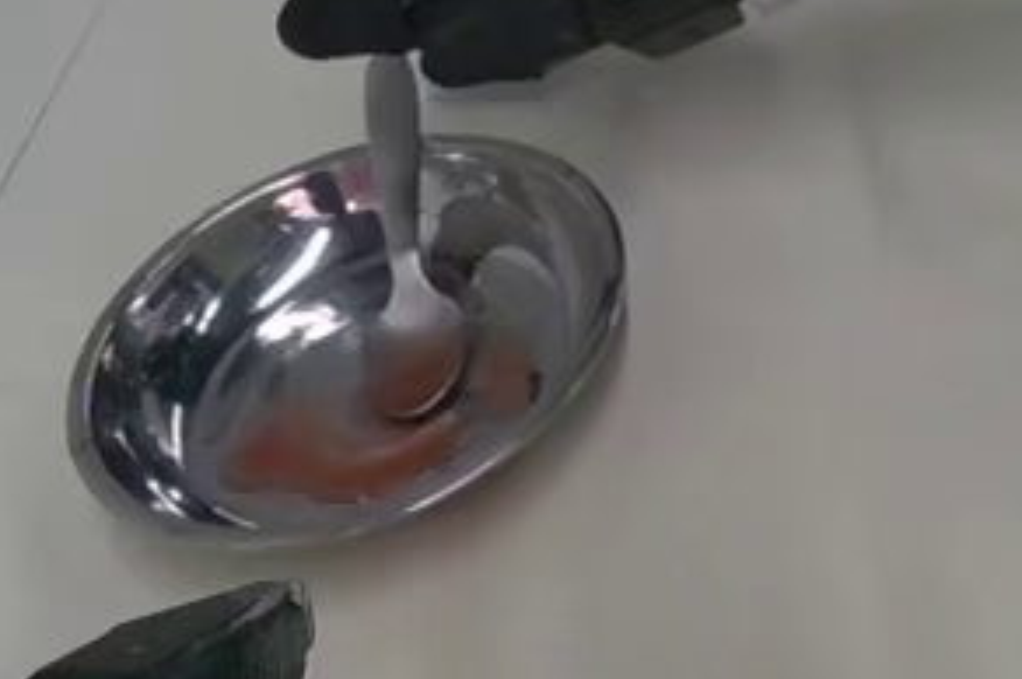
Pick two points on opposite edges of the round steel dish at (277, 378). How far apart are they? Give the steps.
Actual size ≈ 13.6 cm
Opposite edges: (86, 474), (612, 211)
Size in the image = √((612 - 86)² + (474 - 211)²) = 588 px
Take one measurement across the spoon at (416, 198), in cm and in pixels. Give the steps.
Actual size ≈ 8.8 cm
Opposite edges: (416, 75), (416, 414)
Size in the image = 414 - 75 = 339 px
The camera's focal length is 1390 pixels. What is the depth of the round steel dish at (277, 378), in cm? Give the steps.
Depth = focal length · actual size / size in the image = 1390 · 13.6 / 588 = 32.1 cm
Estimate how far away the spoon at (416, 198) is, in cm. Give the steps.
Depth = focal length · actual size / size in the image = 1390 · 8.8 / 339 = 36.1 cm
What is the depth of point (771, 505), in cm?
29.5
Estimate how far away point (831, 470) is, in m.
0.297
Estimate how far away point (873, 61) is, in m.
0.389
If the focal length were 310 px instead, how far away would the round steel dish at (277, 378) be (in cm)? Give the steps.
Depth = focal length · actual size / size in the image = 310 · 13.6 / 588 = 7.2 cm
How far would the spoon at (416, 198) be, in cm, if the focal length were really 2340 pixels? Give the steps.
Depth = focal length · actual size / size in the image = 2340 · 8.8 / 339 = 60.7 cm
